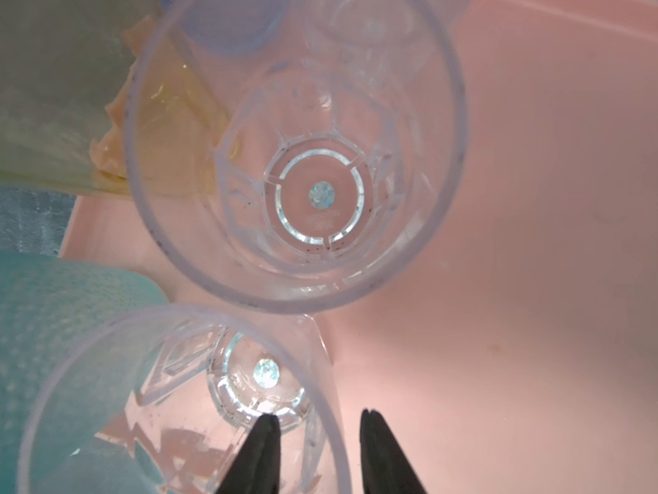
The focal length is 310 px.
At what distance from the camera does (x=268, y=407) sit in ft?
0.505

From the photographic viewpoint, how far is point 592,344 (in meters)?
0.155

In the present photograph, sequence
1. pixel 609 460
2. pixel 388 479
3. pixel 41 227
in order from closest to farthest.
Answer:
pixel 388 479
pixel 609 460
pixel 41 227

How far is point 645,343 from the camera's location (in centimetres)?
15.4

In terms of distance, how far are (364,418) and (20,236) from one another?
8.49 inches

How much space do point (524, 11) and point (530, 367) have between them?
166 millimetres

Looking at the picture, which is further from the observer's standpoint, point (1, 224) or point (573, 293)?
point (1, 224)

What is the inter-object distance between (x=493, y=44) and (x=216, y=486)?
0.747ft

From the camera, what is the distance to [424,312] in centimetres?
16.0

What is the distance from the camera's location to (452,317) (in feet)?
0.523

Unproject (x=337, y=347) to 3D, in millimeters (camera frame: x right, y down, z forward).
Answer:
(4, 49, 162)

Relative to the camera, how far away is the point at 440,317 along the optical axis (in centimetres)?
16.0

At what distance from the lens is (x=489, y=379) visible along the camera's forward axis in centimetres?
15.7

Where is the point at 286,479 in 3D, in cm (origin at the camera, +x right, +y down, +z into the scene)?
(-1.7, 8.5, 12.2)

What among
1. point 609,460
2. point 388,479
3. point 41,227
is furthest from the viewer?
point 41,227

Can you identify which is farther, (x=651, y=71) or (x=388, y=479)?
(x=651, y=71)

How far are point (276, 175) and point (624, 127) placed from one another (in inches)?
6.80

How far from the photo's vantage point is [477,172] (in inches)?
6.34

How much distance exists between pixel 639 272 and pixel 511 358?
71 millimetres

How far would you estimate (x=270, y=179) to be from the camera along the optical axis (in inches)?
6.55

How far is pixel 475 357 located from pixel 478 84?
0.422 feet

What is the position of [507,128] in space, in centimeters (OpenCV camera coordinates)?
(8.9, -5.5, 16.1)
